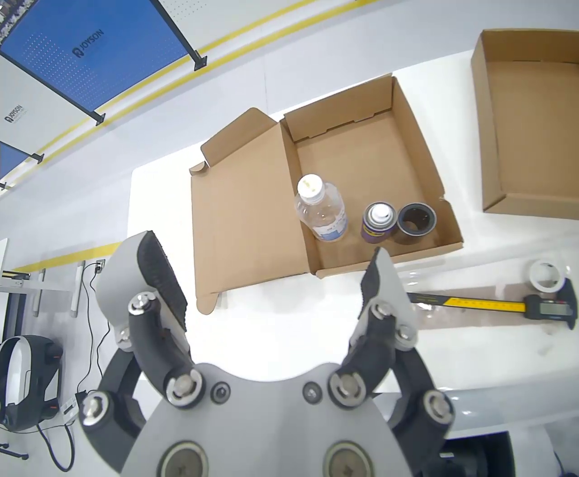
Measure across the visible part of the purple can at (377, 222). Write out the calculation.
Actual size ≈ 4.4 cm
Edge pixels: (362, 220), (395, 225)
Size in pixels = √((395 - 362)² + (225 - 220)²) = 33 px
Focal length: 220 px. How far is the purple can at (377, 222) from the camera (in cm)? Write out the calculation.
Depth = focal length · actual size / size in pixels = 220 · 4.4 / 33 = 29.3 cm
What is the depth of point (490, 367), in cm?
29.1
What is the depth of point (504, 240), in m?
0.32
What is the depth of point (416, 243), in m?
0.36
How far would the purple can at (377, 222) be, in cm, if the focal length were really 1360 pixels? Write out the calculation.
Depth = focal length · actual size / size in pixels = 1360 · 4.4 / 33 = 181.3 cm
